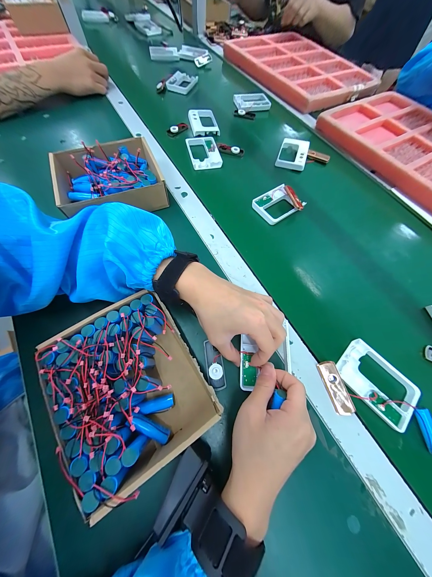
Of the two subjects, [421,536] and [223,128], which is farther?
[223,128]

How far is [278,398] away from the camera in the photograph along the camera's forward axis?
199mm

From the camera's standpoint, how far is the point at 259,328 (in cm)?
19.2

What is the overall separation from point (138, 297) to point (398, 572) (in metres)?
0.39

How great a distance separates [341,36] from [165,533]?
1563 mm

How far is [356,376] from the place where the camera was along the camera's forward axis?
25.1 centimetres

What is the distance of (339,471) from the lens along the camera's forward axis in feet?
0.70

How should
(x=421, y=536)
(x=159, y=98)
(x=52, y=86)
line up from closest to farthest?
(x=421, y=536), (x=52, y=86), (x=159, y=98)

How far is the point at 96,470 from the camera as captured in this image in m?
0.16

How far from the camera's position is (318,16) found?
668 mm

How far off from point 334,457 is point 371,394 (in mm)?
93

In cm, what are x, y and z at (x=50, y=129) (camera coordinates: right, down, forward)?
(-40.4, -38.8, 44.8)

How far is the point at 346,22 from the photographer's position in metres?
0.73

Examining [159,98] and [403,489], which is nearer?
[403,489]

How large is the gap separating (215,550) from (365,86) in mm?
1043

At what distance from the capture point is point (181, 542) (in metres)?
0.16

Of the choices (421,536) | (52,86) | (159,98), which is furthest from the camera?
(159,98)

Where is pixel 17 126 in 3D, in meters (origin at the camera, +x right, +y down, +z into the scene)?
(-0.452, -0.369, 0.417)

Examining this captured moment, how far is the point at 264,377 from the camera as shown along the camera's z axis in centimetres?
21.4

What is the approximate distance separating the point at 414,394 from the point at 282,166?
484 millimetres

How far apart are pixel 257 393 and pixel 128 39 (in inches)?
54.21

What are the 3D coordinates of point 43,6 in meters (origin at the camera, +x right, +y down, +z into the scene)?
(-0.517, -0.843, 0.549)

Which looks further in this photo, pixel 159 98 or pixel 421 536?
pixel 159 98
